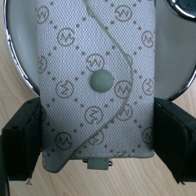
(1) What's the distance from my viewpoint to the snap button at (96, 82)?
[A] 5 in
[B] 1 in
[C] 2 in
[D] 3 in
Solution: [D] 3 in
